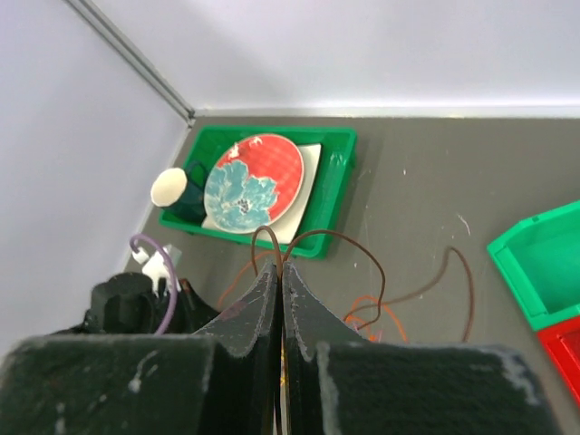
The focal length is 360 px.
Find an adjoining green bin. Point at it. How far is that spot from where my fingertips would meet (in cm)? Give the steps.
Where the fingertips would meet: pixel (281, 268), depth ≈ 14.9 cm
Adjoining green bin: pixel (536, 256), depth ≈ 48.6 cm
Ahead = object depth - fingertip depth = 48.6 - 14.9 = 33.7 cm
Right of the fingertips ≈ 34.6 cm
Down from the fingertips ≈ 2.9 cm
Straight-line distance = √(ahead² + right² + down²) = √(33.7² + 34.6² + 2.9²) = 48.4 cm
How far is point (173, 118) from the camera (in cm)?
95.5
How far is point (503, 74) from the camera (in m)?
0.56
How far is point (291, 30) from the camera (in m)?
0.62
